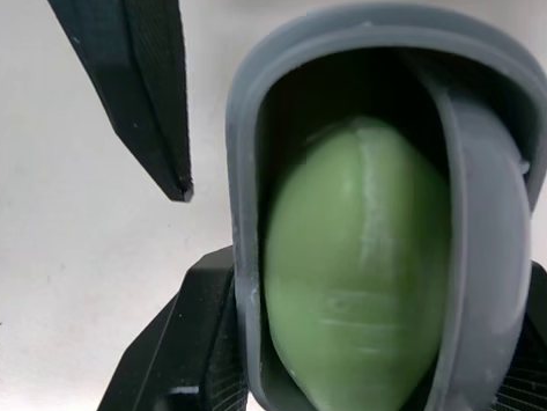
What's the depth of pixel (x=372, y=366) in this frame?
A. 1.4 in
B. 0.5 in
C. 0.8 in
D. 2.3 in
D.

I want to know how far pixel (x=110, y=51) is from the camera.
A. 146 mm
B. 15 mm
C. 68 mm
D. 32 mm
C.

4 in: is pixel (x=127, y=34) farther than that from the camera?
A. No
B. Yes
A.

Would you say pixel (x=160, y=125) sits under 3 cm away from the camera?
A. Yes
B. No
B.

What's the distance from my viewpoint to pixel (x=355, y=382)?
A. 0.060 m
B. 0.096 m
A.

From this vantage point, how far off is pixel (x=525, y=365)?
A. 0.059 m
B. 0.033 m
A.

